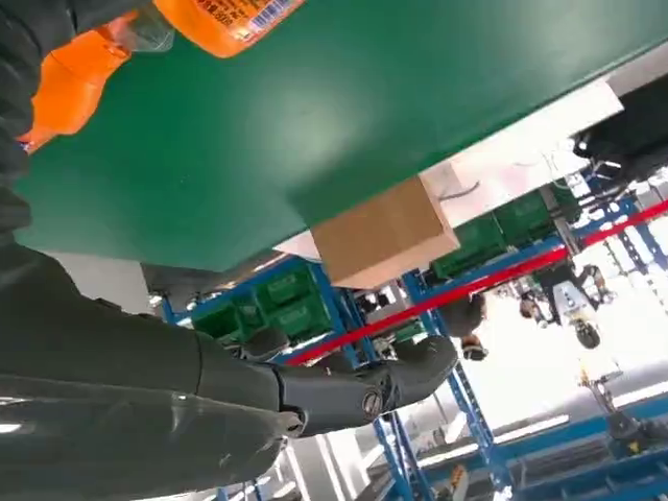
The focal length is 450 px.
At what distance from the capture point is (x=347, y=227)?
75.0cm

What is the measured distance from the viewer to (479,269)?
2.190 m

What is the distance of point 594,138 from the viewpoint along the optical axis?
82.9 centimetres

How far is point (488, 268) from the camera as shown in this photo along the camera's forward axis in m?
2.161

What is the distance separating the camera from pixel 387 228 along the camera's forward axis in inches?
28.68

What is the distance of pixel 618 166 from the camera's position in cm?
81.5

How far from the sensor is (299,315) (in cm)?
234.0
